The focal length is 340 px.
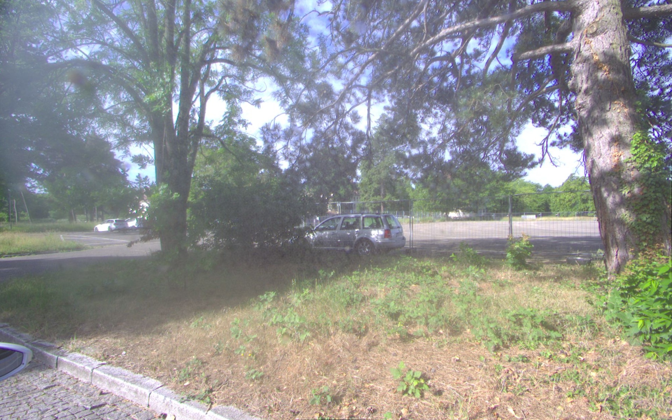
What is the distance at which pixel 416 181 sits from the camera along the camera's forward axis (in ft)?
40.6

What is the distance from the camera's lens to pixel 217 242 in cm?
861

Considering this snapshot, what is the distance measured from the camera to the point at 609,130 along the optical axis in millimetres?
4739

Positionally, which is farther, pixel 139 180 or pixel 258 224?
pixel 258 224

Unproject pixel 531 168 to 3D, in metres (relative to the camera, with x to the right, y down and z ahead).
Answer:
(6.90, -1.62, 12.17)

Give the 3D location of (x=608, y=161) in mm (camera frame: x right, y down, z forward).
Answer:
(3719, -717, 4691)

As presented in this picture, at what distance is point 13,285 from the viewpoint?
6.85 m

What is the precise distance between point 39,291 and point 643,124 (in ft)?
31.3

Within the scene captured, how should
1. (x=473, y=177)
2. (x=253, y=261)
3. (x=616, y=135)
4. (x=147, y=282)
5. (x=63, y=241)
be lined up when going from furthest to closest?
(x=63, y=241) > (x=473, y=177) > (x=253, y=261) > (x=147, y=282) > (x=616, y=135)

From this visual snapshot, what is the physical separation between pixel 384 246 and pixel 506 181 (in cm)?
514

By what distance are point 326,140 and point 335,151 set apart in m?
0.44

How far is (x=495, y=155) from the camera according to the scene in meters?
11.5

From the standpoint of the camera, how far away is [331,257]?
9.96 metres

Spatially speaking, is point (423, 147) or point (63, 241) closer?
point (423, 147)

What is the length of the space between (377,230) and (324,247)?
6.05 ft

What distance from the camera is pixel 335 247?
1179cm

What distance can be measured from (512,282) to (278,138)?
224 inches

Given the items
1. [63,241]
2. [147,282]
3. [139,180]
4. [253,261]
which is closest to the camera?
[139,180]

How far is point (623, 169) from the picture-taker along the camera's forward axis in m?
4.52

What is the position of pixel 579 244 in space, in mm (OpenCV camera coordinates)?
(11069, 1241, 15667)

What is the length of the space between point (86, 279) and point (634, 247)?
8898mm

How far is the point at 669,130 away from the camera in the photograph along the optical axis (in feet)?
31.1

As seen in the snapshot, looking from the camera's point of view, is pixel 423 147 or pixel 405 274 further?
pixel 423 147
